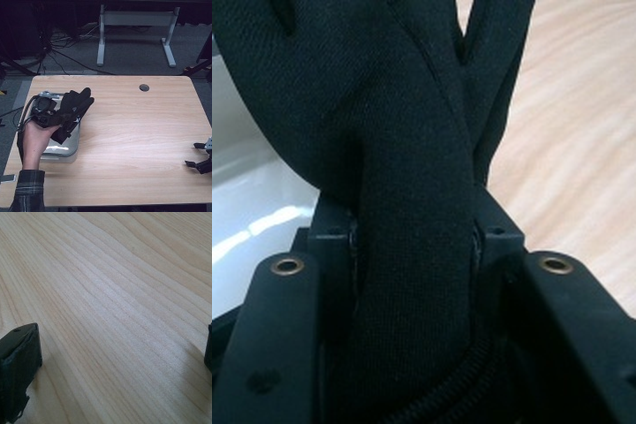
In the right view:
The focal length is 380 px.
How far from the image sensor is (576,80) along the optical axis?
14.89 inches

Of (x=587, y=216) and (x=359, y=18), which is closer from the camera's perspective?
(x=359, y=18)

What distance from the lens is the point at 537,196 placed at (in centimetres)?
31.0

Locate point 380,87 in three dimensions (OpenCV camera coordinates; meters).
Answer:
(-0.010, -0.028, 0.085)

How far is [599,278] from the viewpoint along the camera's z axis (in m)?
0.29

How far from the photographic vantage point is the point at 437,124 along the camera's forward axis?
0.08m

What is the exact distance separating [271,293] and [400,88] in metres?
0.05

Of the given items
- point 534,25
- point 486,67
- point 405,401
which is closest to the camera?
point 405,401

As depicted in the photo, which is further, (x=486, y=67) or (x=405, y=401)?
(x=486, y=67)

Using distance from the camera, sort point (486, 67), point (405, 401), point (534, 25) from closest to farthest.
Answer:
point (405, 401) < point (486, 67) < point (534, 25)

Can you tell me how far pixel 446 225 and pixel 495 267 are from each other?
0.01 meters

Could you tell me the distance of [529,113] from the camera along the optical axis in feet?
1.13

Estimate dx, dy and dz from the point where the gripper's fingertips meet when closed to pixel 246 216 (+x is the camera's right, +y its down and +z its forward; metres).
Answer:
(-0.109, 0.001, 0.122)

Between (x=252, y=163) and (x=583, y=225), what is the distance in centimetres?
24.9

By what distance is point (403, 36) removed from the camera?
8.4 cm

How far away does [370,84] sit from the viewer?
3.34 inches

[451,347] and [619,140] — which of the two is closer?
[451,347]

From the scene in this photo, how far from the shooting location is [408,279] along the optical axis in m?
0.08

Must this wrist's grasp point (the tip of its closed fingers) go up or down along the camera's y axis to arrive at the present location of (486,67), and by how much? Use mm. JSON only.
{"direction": "up", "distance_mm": 38}

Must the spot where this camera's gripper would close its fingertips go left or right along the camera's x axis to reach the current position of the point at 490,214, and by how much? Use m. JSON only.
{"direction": "right", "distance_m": 0.020}

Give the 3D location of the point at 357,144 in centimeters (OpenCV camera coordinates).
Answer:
(-1.5, -1.6, 8.7)

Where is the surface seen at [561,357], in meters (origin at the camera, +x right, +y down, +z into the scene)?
(0.020, 0.022, 0.061)

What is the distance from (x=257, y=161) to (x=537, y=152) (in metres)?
0.22

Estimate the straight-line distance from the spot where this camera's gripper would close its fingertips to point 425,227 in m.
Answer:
0.03

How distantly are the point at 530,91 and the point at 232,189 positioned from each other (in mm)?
267

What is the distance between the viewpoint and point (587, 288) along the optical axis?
0.07m

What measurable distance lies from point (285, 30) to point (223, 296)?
179mm
